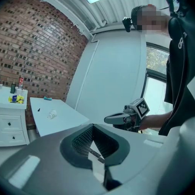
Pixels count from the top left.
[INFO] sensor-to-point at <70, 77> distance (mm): 1213
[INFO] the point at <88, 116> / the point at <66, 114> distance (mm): 424
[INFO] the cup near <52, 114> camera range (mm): 454
